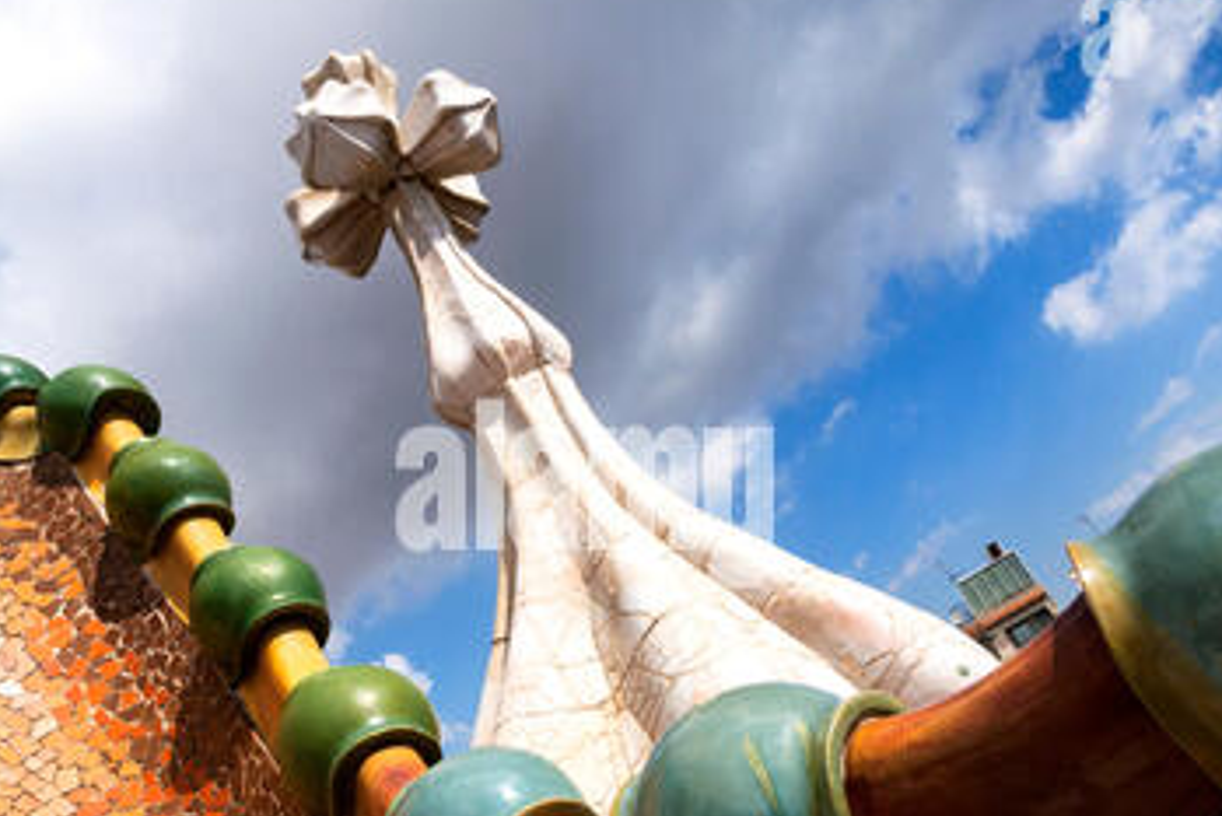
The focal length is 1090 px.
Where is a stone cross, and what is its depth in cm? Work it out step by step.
Position in the image: (568, 485)
Endpoints: (309, 78), (730, 688)
Size in the image = √((730 - 309)² + (688 - 78)²) = 741 px
True size ≈ 323.2 cm
Distance = focal length · true size / size in the image = 1090 · 323.2 / 741 = 475.4 cm
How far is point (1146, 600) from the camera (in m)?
1.561
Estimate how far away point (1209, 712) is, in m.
1.543
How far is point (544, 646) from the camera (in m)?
4.627
